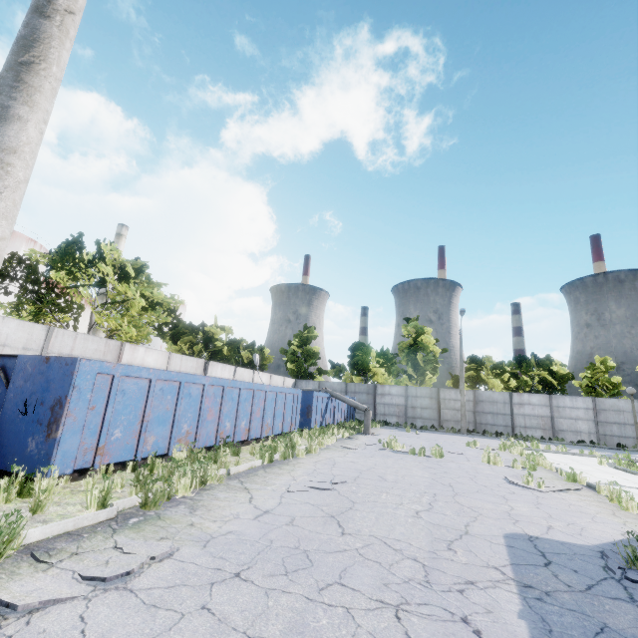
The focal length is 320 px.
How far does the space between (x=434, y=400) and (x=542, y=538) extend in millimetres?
25423

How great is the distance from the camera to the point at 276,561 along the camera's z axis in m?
3.78

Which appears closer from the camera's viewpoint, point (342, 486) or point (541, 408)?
point (342, 486)

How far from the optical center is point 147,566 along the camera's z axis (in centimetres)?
346

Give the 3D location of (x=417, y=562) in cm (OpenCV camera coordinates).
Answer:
(124, 307, 402)

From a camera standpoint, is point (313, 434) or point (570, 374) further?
point (570, 374)

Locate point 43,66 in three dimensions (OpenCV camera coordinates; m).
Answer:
(-2.55, -2.34, 2.95)

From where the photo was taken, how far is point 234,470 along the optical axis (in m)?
7.68

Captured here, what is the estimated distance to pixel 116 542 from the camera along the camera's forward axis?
3.92 m

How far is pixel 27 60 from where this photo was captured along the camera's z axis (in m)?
2.87

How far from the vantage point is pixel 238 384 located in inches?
439

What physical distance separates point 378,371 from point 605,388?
2082 cm

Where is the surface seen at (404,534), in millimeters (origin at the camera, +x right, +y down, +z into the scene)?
(1299, 3290, 4863)

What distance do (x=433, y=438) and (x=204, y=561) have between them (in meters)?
20.0

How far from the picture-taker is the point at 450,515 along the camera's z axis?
5895mm

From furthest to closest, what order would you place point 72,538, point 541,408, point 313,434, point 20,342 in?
point 541,408 → point 313,434 → point 20,342 → point 72,538

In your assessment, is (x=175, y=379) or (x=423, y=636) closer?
(x=423, y=636)

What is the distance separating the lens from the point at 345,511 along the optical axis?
5.66 metres

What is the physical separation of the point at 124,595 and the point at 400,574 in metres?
2.88

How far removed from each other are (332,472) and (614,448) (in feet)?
88.2

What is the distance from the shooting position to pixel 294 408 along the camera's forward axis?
15.9 m

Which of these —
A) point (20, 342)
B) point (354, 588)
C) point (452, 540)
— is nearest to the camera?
point (354, 588)

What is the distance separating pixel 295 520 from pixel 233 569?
5.57 ft
